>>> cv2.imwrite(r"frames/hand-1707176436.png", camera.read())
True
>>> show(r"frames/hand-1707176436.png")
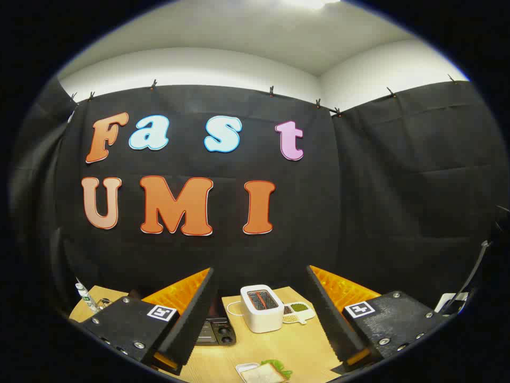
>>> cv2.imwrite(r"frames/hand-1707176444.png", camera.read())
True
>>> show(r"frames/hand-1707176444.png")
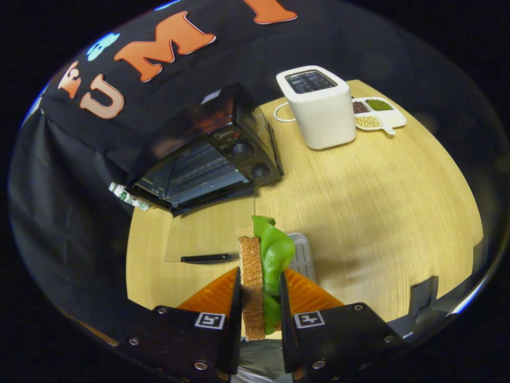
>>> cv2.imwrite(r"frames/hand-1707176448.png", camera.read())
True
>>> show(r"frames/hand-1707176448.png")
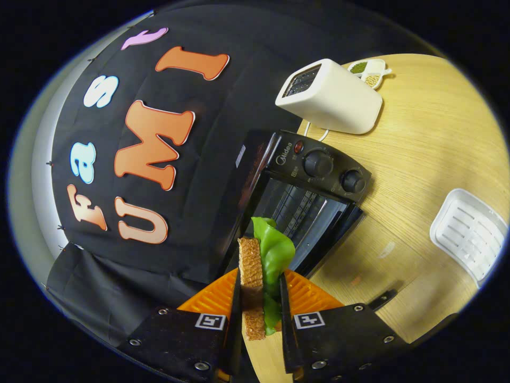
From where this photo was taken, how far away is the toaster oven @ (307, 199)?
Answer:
32.8 centimeters
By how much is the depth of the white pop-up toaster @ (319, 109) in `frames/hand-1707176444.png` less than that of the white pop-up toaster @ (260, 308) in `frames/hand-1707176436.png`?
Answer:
17.5 centimeters
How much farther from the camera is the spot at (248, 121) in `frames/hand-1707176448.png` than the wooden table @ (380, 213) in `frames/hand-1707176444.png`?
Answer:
36.0 centimeters
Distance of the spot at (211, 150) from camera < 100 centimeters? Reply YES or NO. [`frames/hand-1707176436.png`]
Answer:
YES
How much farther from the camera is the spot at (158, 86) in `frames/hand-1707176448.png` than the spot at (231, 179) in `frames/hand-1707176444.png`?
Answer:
8.4 centimeters
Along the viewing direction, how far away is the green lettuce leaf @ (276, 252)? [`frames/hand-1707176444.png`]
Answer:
12.2 centimeters
